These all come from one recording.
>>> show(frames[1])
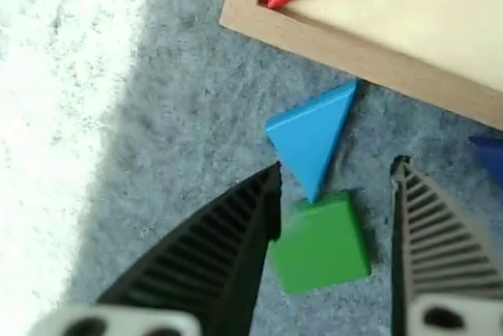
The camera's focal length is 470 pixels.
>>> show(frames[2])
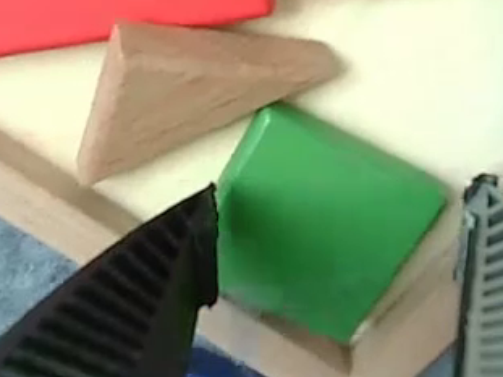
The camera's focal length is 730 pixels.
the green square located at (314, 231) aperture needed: 3.6 centimeters
